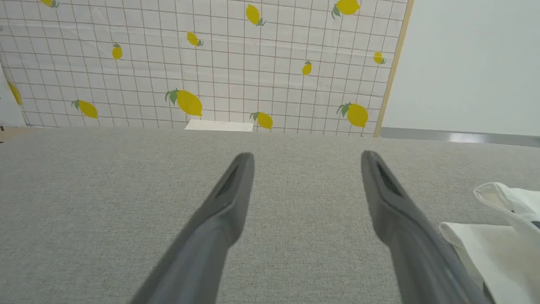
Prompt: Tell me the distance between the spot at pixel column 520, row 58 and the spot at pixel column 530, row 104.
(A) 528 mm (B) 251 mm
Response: B

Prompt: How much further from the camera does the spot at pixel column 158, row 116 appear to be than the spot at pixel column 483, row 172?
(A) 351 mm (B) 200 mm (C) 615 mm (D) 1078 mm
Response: C

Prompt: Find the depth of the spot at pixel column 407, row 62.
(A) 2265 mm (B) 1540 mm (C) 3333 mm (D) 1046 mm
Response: D

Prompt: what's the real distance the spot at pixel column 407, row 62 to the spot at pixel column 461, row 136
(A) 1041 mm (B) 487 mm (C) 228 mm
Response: B

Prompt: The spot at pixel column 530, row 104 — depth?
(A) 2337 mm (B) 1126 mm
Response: B

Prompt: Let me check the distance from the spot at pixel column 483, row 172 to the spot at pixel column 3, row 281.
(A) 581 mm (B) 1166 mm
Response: A

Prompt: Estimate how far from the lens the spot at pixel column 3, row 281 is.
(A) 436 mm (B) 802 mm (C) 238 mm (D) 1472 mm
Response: C

